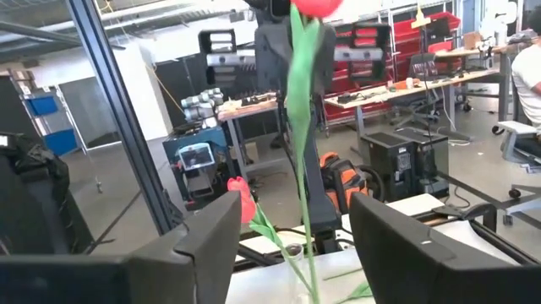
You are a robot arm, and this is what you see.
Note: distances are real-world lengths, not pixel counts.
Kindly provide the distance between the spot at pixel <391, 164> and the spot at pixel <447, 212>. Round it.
My estimate is 1.5 m.
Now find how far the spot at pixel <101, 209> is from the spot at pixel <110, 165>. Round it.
About 1.2 m, straight-line.
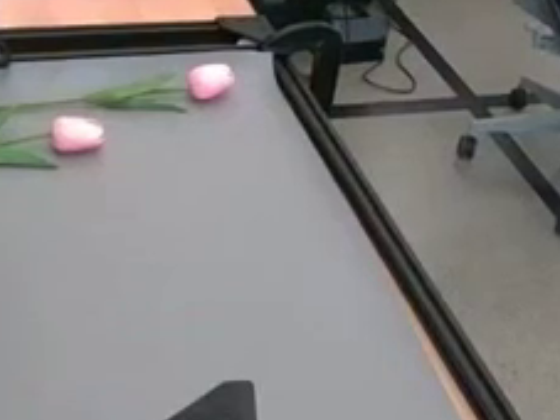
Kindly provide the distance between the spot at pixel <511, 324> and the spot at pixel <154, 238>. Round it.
My estimate is 1.3 m.
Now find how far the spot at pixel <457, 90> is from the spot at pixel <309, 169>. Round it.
About 1.9 m, straight-line.
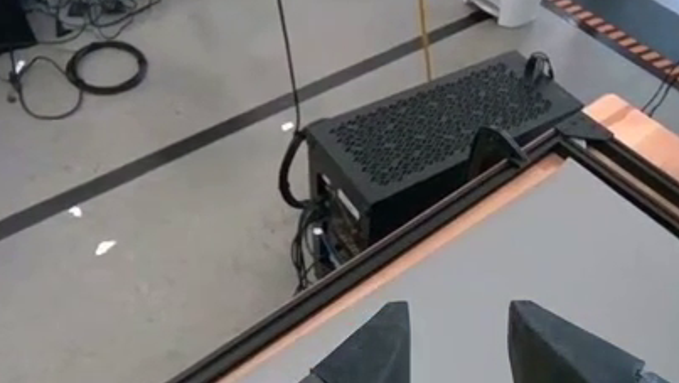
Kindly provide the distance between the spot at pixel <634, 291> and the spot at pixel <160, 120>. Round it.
My estimate is 1.7 m.
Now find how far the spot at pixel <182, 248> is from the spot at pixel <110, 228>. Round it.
About 0.2 m, straight-line.
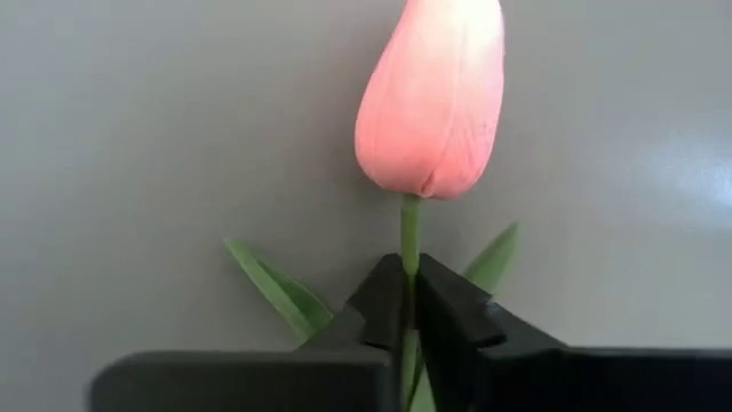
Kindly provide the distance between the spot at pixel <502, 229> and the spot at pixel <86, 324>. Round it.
My estimate is 0.1 m.
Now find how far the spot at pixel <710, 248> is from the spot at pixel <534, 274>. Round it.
About 0.1 m, straight-line.
